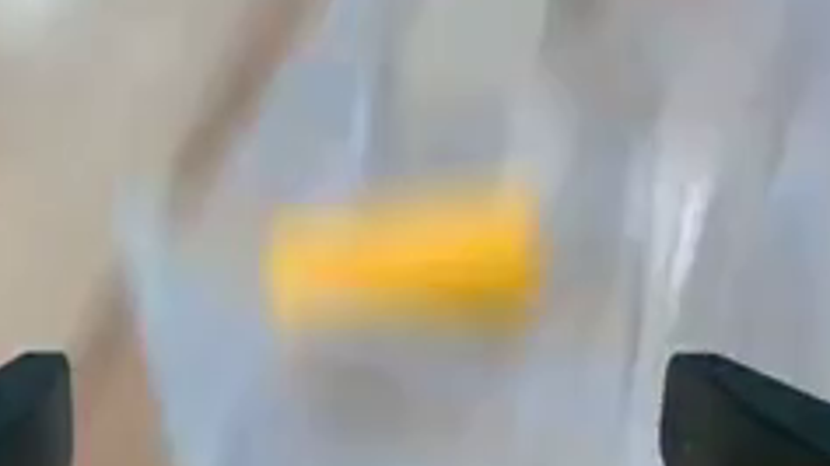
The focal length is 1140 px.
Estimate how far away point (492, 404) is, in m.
0.26
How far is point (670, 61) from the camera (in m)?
0.39
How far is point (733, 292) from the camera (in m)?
0.29
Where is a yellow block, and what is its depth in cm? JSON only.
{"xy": [404, 254], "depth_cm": 25.8}
